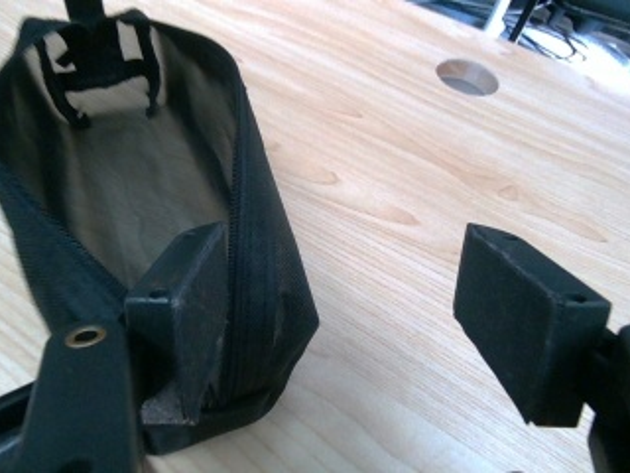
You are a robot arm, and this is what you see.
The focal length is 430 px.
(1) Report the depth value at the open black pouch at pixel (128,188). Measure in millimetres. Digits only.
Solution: 220
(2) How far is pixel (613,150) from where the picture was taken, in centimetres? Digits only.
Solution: 30.6
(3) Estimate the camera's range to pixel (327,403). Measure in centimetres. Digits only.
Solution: 17.1
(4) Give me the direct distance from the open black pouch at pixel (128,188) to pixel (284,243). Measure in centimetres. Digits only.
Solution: 12.8
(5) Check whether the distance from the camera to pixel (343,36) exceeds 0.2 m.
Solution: yes
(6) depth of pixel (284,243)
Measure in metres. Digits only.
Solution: 0.131
